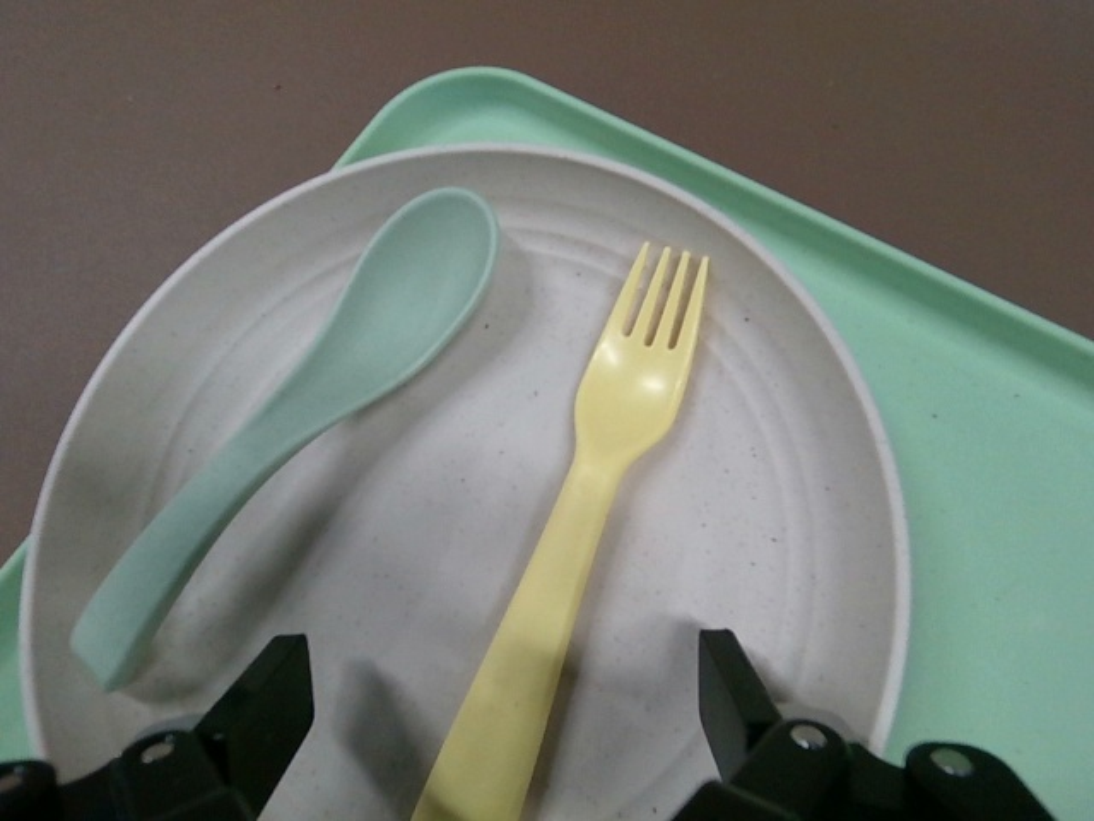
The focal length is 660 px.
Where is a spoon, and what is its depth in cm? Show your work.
Position in the image: (308, 413)
Edges: (101, 683), (482, 200)
Size in the image = sqrt((482 - 101)**2 + (683 - 200)**2) = 615 px
Physical size ~ 13.8 cm
Distance from the camera = focal length * physical size / size in the image = 660 * 13.8 / 615 = 14.8 cm
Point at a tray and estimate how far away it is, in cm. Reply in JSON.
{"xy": [1009, 513], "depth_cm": 15.8}
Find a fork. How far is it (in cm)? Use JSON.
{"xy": [582, 531], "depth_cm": 15.8}
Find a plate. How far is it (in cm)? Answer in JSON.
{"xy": [462, 495], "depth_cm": 17.0}
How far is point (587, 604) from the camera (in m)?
0.158
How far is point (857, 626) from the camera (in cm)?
13.8
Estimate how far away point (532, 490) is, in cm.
16.8
